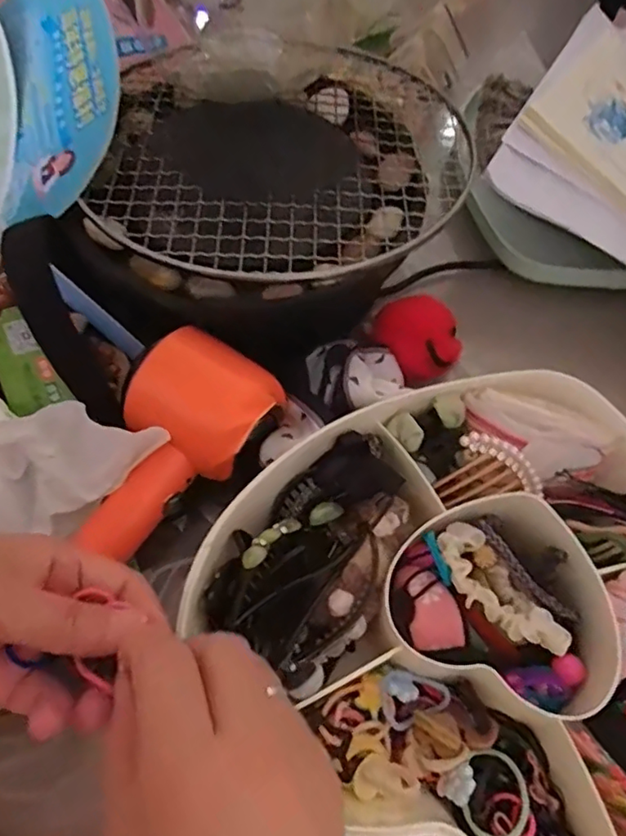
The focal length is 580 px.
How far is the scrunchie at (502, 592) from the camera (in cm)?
28.8
